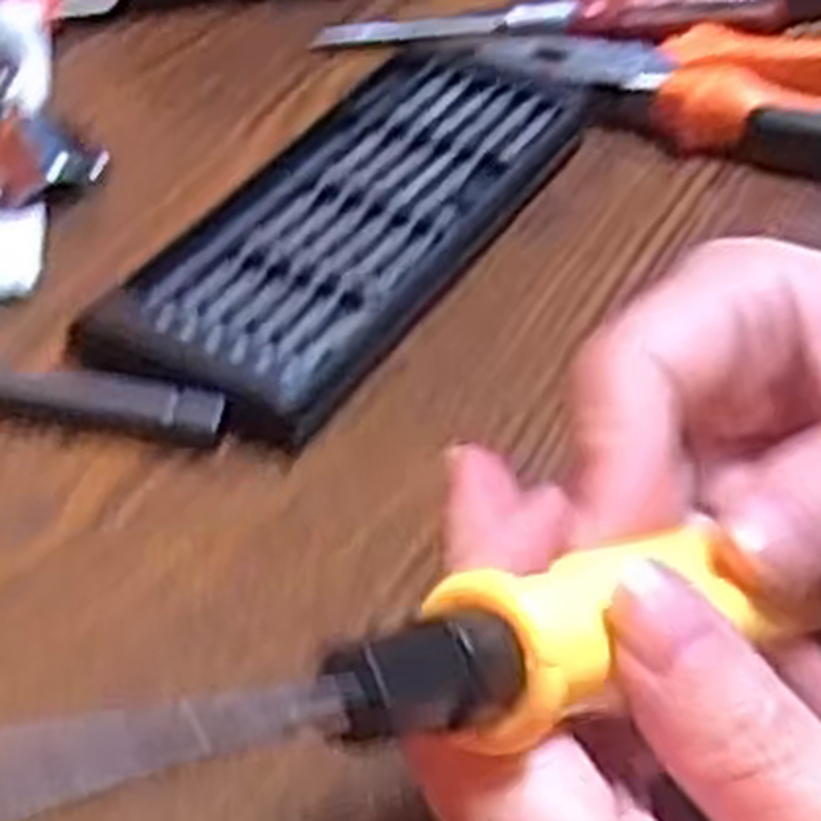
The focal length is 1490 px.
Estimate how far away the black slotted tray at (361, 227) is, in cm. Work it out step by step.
Opposite edges: (175, 384), (540, 83)
Actual size: about 12.3 cm
Apparent size = sqrt((540 - 175)^2 + (384 - 83)^2) = 473 px
Distance from the camera = focal length * actual size / apparent size = 1490 * 12.3 / 473 = 38.7 cm
